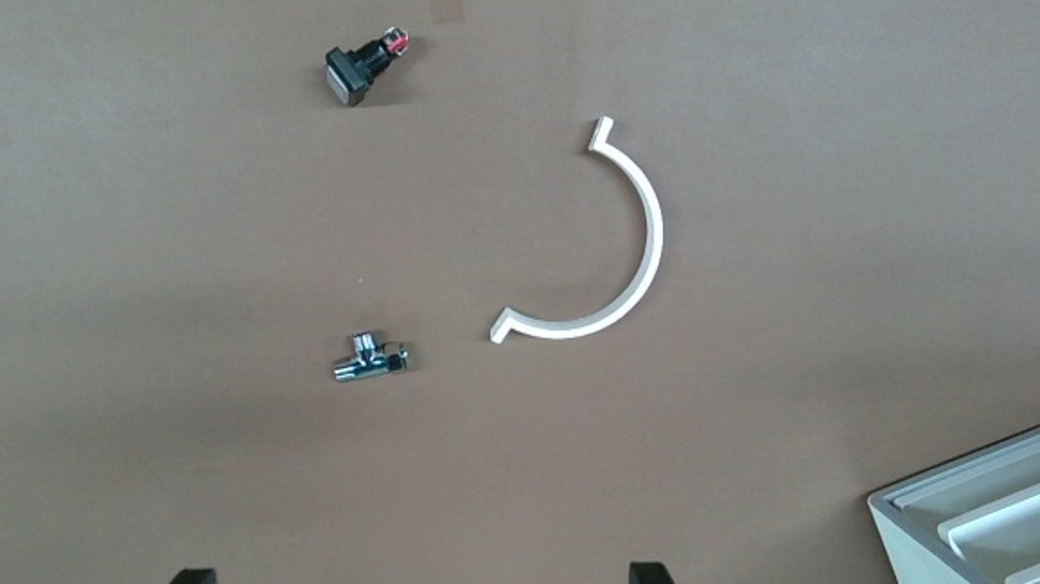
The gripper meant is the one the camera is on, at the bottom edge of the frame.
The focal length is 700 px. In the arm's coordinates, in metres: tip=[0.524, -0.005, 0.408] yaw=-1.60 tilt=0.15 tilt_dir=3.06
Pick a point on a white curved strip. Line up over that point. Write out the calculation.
White curved strip: at (511, 320)
Where the gripper would land: (462, 276)
Error right in the image ≈ 0.039 m
Error up in the image ≈ -0.034 m
Image right, in the arm's axes = (cos(yaw), sin(yaw)) = (cos(-1.60), sin(-1.60)) = (-0.029, -1.000)
Image up, in the arm's axes = (-sin(yaw), cos(yaw)) = (1.000, -0.029)
Move = error right · image right + error up · image up = 0.039 · (-0.029, -1.000) + (-0.034) · (1.000, -0.029) = (-0.035, -0.038) m
Target = tip + move = (0.524, -0.005) + (-0.035, -0.038) = (0.489, -0.043) m
Length of the move = √((-0.035)² + (-0.038)²) = 0.052 m
Lined up to begin with (within 0.02 m)? 0.052 ≥ 0.02, so no
